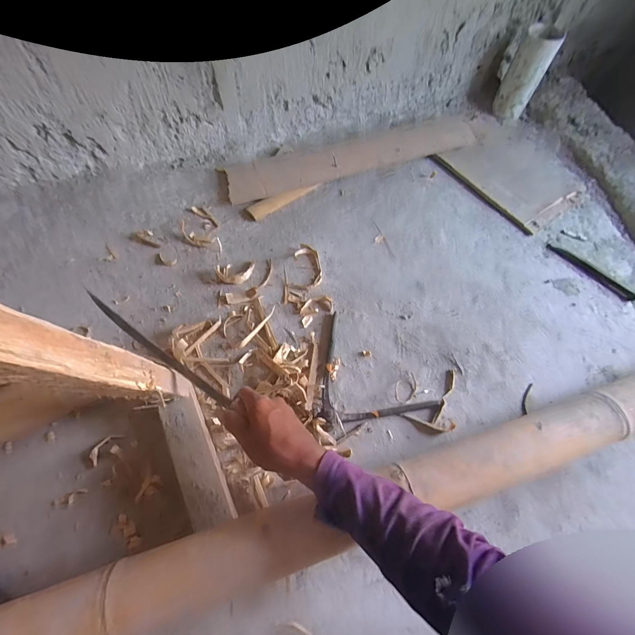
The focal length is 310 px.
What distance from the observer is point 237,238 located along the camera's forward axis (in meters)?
0.689

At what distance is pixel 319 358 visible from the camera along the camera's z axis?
1.886ft

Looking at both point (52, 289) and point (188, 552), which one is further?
point (52, 289)

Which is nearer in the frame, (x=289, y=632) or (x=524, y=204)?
(x=289, y=632)

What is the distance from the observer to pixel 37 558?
0.437m

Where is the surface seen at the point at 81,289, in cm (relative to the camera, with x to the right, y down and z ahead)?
(-46.3, -5.4, 61.3)

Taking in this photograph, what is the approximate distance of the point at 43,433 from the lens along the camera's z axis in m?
0.499

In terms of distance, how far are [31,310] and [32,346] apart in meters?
0.518

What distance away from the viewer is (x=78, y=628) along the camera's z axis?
1.066 ft

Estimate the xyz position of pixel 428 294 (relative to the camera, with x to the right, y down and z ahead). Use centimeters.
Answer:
(23.1, -4.8, 65.1)

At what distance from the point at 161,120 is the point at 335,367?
2.113 feet

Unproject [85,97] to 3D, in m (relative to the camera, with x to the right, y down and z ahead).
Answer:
(-0.441, -0.418, 0.595)

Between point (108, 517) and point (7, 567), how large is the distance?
0.134m

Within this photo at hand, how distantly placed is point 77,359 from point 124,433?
312 mm

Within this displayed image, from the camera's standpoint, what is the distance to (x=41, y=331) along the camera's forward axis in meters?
0.219

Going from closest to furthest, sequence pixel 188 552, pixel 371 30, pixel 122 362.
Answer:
pixel 122 362, pixel 188 552, pixel 371 30

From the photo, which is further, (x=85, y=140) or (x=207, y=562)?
(x=85, y=140)

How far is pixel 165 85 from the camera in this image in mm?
625

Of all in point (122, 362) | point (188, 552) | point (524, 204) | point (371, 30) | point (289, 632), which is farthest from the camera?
point (524, 204)

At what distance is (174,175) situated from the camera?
748 mm

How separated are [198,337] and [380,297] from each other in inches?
14.29

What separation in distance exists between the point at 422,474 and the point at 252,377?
0.312 metres

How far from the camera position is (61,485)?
472 mm
